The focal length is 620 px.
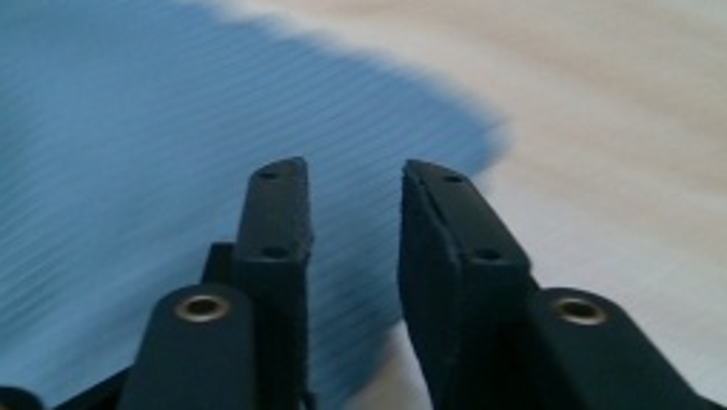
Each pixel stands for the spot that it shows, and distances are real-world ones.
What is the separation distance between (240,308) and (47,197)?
0.08 metres

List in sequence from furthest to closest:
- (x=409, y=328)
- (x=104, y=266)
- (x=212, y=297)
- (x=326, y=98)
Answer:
1. (x=326, y=98)
2. (x=104, y=266)
3. (x=409, y=328)
4. (x=212, y=297)

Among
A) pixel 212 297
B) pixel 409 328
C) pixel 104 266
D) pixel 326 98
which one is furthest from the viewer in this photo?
pixel 326 98

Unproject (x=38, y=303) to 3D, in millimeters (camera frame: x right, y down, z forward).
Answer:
(-62, 19, 113)

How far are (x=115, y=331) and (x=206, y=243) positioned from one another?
24 millimetres

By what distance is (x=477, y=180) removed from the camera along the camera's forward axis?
0.455 ft

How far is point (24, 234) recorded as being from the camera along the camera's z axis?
11.9cm

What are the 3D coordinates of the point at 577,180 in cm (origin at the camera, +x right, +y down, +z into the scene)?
(4.7, -0.5, 14.2)

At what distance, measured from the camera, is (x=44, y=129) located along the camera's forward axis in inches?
5.17

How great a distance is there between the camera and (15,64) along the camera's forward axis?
139mm

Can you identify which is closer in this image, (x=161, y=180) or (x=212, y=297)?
(x=212, y=297)

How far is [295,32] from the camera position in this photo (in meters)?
0.15

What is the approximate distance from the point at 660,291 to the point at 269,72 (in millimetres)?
97

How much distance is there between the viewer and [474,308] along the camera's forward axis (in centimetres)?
7.5

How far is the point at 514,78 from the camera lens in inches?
6.07

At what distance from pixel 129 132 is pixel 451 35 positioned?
8.3 cm

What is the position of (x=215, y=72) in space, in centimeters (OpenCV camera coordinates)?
(-3.5, -3.2, 14.4)

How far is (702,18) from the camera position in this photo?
0.562 ft

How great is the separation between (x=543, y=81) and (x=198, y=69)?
0.08 meters

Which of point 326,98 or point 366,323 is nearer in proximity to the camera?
point 366,323

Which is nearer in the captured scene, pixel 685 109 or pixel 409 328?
pixel 409 328

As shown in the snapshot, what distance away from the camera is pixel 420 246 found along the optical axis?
9.0cm

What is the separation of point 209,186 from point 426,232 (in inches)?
2.36
